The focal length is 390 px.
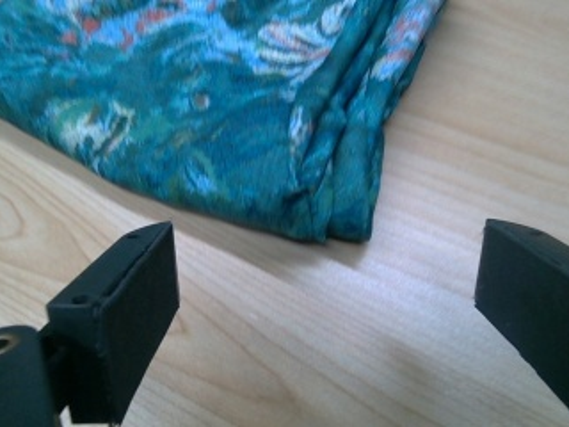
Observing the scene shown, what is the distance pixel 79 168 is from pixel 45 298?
0.186 ft

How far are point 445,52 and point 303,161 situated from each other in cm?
12.4

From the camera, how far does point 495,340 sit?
0.122 meters

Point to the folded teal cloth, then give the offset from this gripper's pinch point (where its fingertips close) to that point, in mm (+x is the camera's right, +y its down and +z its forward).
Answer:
[207,98], offset (-44, -56, 56)

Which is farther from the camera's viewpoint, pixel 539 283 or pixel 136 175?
pixel 136 175

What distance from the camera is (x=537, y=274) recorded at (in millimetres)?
72

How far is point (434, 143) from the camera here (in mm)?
166

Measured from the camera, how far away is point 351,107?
14.8 cm

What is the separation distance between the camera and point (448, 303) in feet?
0.423

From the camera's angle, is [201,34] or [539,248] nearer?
[539,248]

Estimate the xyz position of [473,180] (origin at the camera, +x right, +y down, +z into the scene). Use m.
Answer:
(0.077, -0.013, 0.155)

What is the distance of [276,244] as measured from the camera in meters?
0.142

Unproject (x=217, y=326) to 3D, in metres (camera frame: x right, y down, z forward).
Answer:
(-0.022, 0.037, 0.127)

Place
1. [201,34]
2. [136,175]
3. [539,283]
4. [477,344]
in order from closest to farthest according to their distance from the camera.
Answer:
[539,283]
[477,344]
[136,175]
[201,34]

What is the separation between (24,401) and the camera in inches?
1.85

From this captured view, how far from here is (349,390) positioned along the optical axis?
116 mm

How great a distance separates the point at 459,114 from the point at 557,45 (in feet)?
0.268
